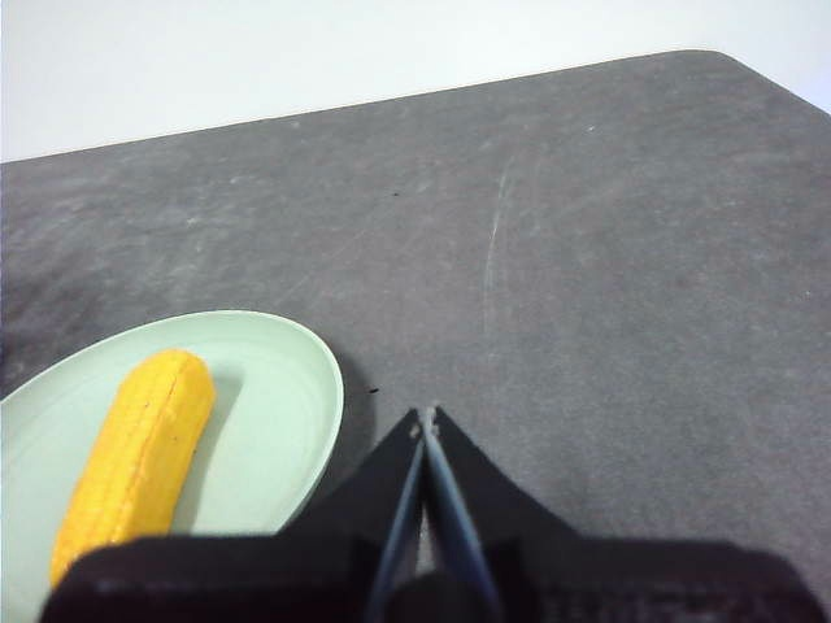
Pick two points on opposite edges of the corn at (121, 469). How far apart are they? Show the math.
Physical size ≈ 4.1 cm
Endpoints: (88, 457), (180, 492)
Size in pixels = √((180 − 88)² + (492 − 457)²) = 98 px
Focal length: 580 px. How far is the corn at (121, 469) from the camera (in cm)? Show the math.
Distance from the camera = focal length × physical size ÷ size in pixels = 580 × 4.1 ÷ 98 = 24.3 cm
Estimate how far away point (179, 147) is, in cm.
71.7
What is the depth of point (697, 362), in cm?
29.4
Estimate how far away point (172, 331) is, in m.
0.351
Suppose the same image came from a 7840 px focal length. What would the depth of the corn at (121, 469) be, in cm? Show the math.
Distance from the camera = focal length × physical size ÷ size in pixels = 7840 × 4.1 ÷ 98 = 328.0 cm
